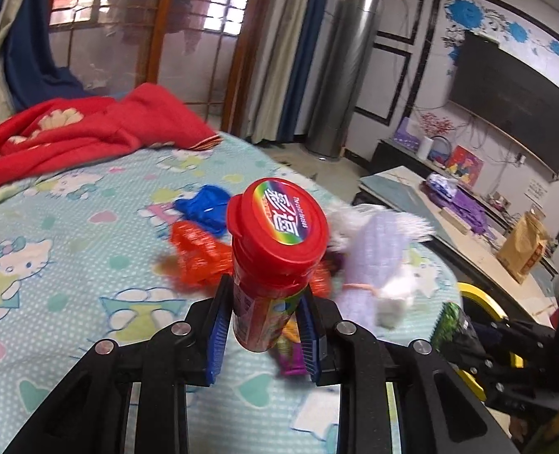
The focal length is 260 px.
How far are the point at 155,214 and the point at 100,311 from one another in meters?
0.15

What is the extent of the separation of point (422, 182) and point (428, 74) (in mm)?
1431

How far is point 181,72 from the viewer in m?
1.53

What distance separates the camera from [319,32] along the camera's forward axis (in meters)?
1.85

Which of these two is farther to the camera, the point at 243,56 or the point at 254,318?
the point at 243,56

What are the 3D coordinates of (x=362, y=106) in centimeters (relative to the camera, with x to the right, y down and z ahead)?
(86.2, -121.0, 229.1)

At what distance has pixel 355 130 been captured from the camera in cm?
246.1

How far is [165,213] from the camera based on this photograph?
0.964ft

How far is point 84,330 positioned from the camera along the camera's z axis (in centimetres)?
14.6

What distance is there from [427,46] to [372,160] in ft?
4.36

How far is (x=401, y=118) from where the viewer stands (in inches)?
82.99

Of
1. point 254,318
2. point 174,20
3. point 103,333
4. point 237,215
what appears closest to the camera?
point 237,215

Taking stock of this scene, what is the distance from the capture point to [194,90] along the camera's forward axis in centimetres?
171.1

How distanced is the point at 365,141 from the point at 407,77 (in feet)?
2.72

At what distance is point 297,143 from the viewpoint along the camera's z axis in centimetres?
256.5

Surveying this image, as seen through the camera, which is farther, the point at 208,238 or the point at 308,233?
the point at 208,238

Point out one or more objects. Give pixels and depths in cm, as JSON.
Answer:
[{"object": "low table", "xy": [465, 244], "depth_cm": 80.2}, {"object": "red blanket", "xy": [54, 140], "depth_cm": 28.1}, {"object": "red candy tube", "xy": [273, 255], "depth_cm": 6.4}, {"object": "blue bag", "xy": [205, 208], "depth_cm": 28.5}]

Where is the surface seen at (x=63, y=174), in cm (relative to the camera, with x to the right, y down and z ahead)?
(-33.6, -8.2, 28.8)
